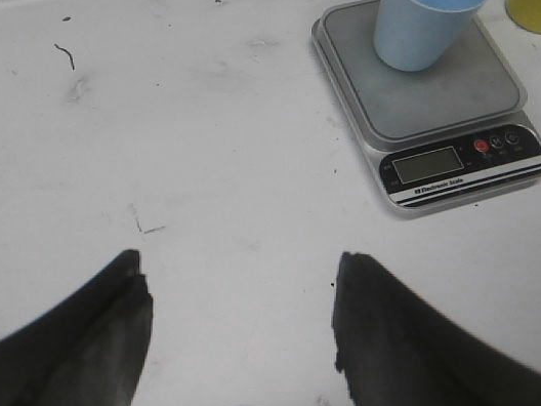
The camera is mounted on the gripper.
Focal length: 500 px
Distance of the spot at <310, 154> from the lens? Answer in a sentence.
The depth at the spot at <310, 154> is 16.9 inches.
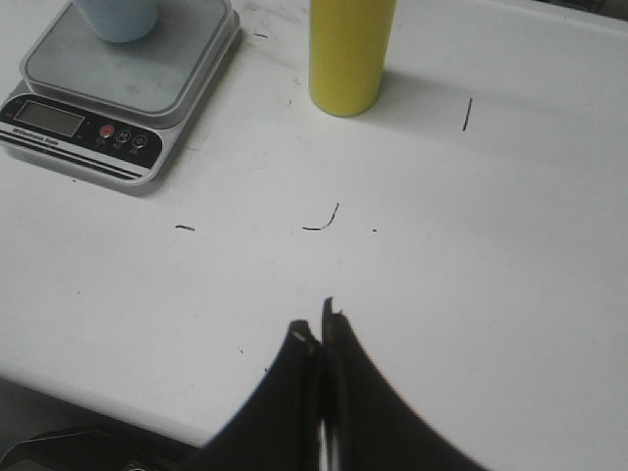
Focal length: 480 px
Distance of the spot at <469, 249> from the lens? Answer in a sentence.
The depth at the spot at <469, 249> is 14.6 inches.
